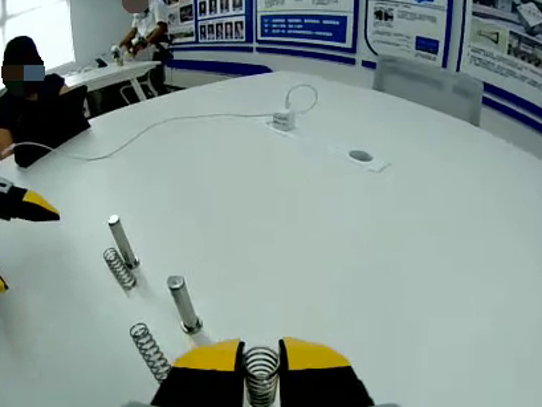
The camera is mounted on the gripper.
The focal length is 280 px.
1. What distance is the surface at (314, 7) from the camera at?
77.7 inches.
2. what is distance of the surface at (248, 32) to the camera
103.3 inches.
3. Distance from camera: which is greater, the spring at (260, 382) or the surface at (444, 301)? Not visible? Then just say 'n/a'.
The surface at (444, 301).
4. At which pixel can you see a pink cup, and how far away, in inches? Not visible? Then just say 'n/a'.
n/a
